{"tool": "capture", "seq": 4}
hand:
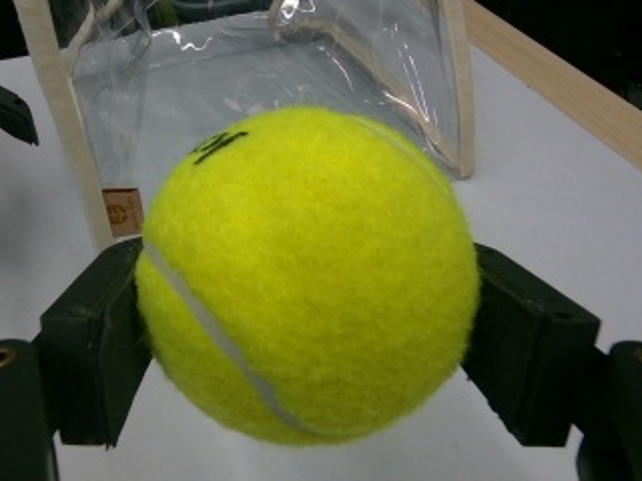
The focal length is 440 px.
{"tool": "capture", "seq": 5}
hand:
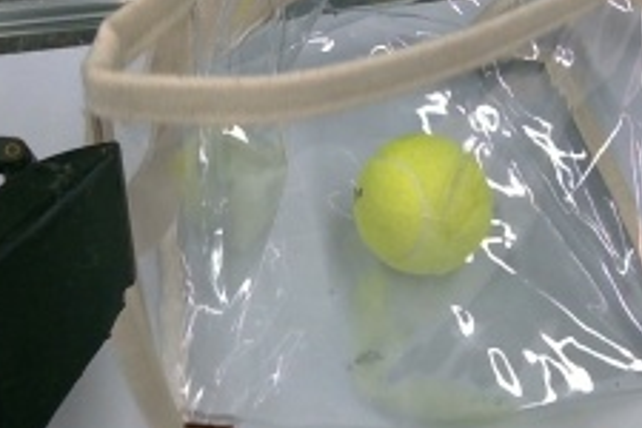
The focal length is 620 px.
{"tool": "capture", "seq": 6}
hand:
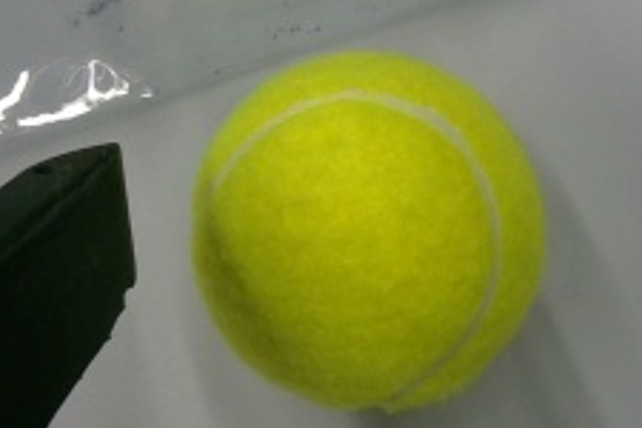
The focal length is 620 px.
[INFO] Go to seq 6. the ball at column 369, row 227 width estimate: 5.9 cm
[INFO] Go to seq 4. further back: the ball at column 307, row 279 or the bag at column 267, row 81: The bag
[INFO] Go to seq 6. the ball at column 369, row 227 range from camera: 8.9 cm
